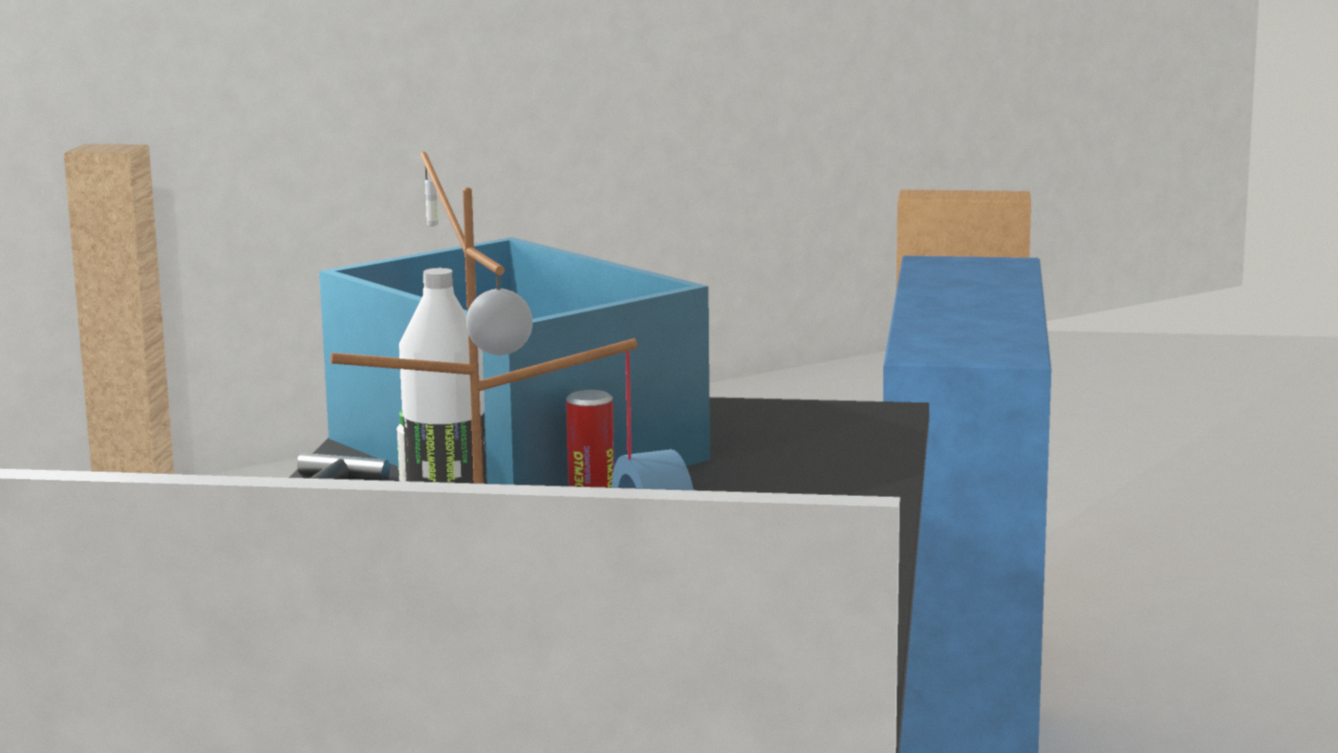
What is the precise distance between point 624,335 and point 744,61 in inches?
150.90

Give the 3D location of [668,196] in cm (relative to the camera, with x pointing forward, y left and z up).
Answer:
(627.6, 0.1, 51.3)

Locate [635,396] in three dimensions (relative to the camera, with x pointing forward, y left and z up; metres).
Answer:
(2.616, 0.040, -0.023)

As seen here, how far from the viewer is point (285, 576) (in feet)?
5.032

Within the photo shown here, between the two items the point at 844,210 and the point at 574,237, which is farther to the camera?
the point at 844,210

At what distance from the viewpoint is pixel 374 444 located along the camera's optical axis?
274.2 cm

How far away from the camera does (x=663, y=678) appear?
4.969ft

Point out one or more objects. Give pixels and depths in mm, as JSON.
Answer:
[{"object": "can", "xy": [590, 439], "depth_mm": 2501}, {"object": "ball", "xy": [499, 322], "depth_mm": 1864}]

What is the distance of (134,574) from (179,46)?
13.351ft

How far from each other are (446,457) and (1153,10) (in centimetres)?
524.4

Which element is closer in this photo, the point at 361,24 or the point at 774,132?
the point at 361,24

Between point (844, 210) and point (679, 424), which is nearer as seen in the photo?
point (679, 424)

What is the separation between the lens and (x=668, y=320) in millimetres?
2627

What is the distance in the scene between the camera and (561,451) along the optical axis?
100.74 inches

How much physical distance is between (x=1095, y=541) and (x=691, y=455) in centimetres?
263.3

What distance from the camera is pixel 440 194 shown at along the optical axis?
206.3 cm

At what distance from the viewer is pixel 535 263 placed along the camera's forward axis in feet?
9.513

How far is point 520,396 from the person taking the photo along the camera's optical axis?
2.503 metres
